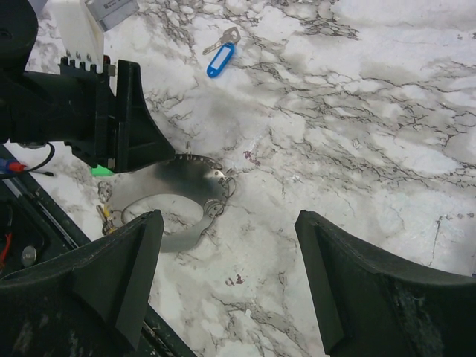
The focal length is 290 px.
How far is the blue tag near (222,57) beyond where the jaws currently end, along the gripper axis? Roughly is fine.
About 27 cm, forward only.

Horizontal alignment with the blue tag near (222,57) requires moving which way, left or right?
That's left.

